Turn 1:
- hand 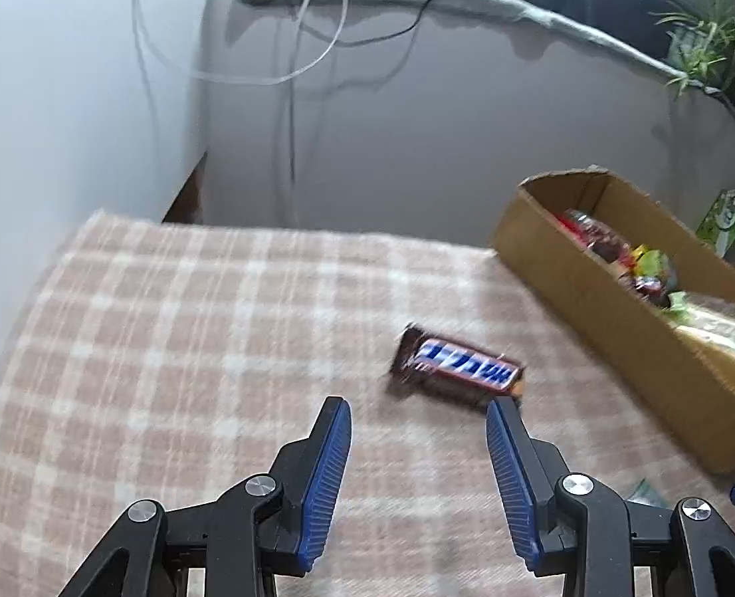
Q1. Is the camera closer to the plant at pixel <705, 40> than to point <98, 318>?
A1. Nope.

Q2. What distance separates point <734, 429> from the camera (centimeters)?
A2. 15.8

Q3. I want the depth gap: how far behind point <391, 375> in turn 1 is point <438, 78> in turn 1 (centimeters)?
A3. 34.0

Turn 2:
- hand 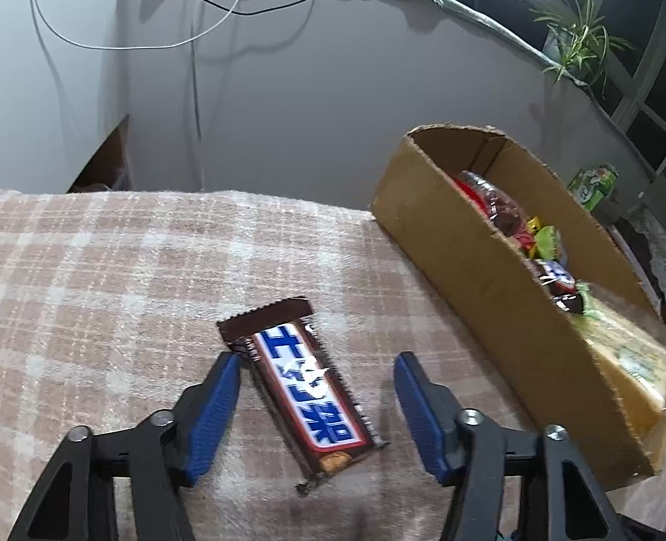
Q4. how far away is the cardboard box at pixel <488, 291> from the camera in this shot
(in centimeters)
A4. 13.6

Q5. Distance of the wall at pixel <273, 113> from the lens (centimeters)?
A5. 49.2

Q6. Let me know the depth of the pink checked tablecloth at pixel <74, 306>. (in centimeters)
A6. 10.6

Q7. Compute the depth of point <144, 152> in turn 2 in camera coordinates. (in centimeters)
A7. 50.4

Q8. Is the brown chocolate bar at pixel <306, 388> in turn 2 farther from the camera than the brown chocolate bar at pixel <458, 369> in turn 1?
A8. Nope.

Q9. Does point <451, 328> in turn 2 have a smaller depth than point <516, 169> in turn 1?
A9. Yep.

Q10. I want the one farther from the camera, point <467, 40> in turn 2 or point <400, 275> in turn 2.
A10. point <467, 40> in turn 2

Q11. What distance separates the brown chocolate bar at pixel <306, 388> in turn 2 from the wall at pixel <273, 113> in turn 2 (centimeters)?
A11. 51.6

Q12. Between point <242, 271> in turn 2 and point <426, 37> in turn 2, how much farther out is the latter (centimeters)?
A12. 24.7

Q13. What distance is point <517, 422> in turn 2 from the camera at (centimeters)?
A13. 13.4

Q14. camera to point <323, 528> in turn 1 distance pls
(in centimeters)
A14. 8.0

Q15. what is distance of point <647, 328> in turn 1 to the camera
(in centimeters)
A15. 20.1

